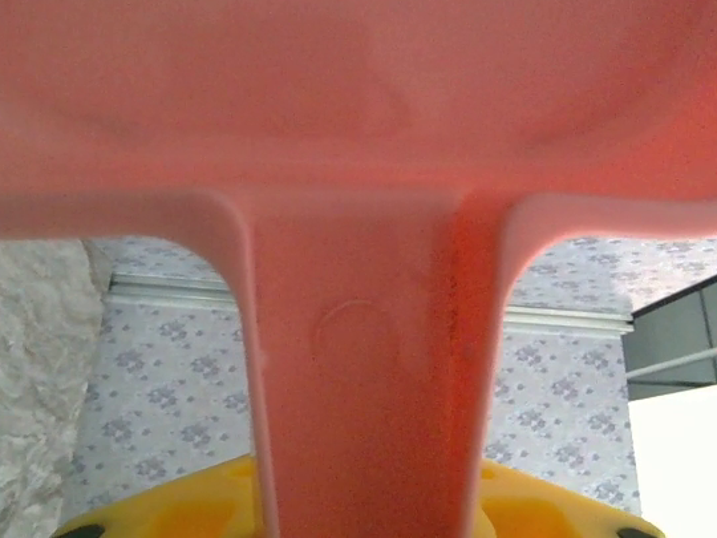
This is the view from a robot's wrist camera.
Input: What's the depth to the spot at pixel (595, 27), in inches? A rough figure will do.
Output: 3 inches
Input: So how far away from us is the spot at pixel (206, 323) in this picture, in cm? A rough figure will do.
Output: 93 centimetres
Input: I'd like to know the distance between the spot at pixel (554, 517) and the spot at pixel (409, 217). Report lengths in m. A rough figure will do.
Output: 0.04 metres
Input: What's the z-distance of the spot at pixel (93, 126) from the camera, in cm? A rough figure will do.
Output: 8 centimetres
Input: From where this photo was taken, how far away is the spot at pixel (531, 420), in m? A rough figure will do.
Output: 0.92 metres
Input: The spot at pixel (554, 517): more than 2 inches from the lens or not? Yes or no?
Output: Yes
